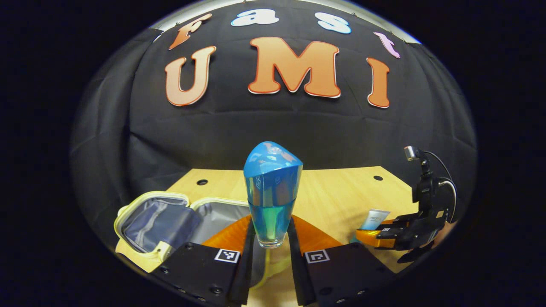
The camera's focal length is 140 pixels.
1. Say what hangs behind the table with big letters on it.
A black cloth hangs behind the table with big letters on it.
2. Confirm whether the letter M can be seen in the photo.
Yes, it can.
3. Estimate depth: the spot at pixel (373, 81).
0.427 metres
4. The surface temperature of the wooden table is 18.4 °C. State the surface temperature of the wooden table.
The surface temperature of the wooden table is 18.4 °C.
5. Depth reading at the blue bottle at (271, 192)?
0.080 metres
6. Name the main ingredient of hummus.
Chickpeas
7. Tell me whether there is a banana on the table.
No, there is no banana on the table.
